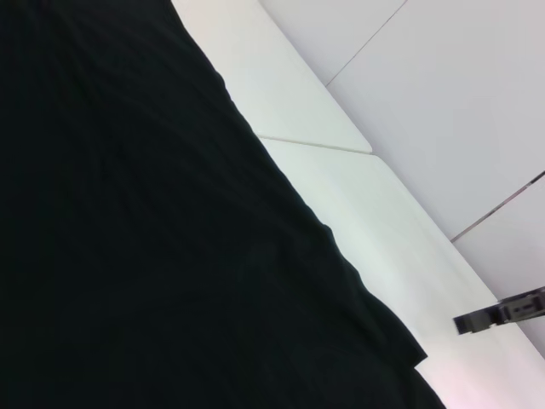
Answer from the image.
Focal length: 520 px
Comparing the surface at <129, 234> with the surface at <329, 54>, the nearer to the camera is the surface at <129, 234>.
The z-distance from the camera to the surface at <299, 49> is 100.4 centimetres.
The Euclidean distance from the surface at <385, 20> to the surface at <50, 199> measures 73.4 centimetres.
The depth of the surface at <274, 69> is 83.2 centimetres.
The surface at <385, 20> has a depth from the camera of 89.8 centimetres.
